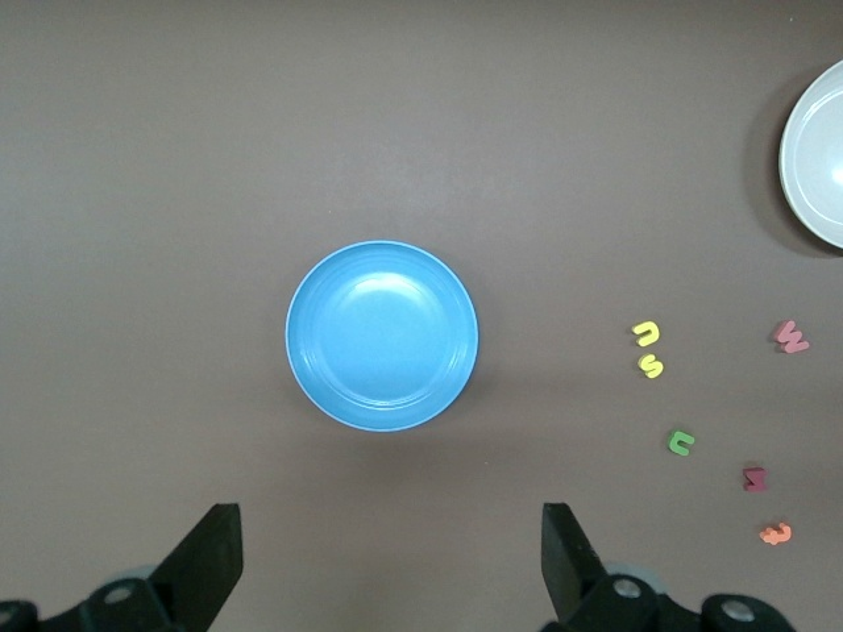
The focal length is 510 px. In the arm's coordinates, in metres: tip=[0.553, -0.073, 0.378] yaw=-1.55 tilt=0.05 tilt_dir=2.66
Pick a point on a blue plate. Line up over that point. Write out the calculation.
Blue plate: at (382, 319)
Going straight down, the gripper lands at: (424, 334)
Error right in the image ≈ -0.044 m
Error up in the image ≈ 0.017 m
Image right, in the arm's axes = (cos(yaw), sin(yaw)) = (cos(-1.55), sin(-1.55)) = (0.021, -1.000)
Image up, in the arm's axes = (-sin(yaw), cos(yaw)) = (1.000, 0.021)
Move = error right × image right + error up × image up = -0.044 × (0.021, -1.000) + 0.017 × (1.000, 0.021) = (0.016, 0.044) m
Goal = tip + move = (0.553, -0.073) + (0.016, 0.044) = (0.569, -0.029) m
Distance to move = √(0.016² + 0.044²) = 0.047 m
Lined up before the move (within 0.02 m)? 0.047 ≥ 0.02, so no
